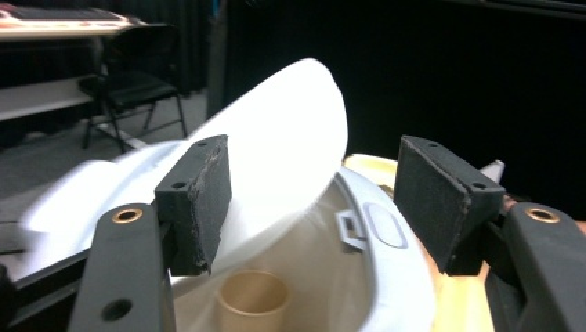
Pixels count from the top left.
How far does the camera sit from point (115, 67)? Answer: 182.5 cm
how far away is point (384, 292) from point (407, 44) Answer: 112.8 cm
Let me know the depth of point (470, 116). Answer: 103.3 cm
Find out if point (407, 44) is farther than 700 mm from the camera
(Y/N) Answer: Y
